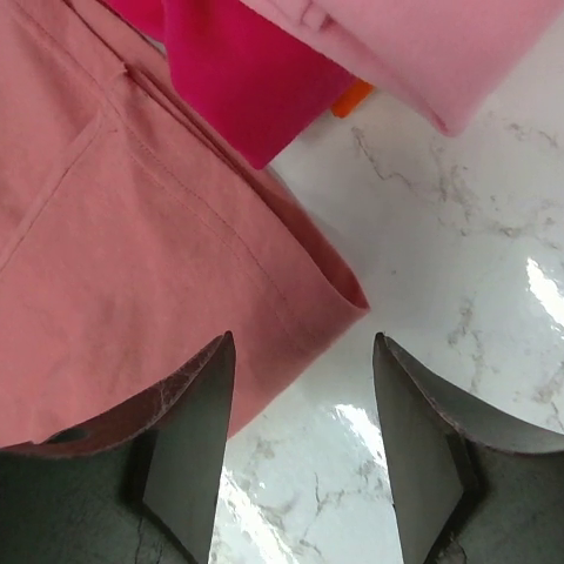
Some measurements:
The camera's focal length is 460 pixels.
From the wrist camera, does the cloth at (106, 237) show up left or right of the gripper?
left
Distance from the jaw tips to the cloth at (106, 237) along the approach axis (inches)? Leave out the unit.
2.5
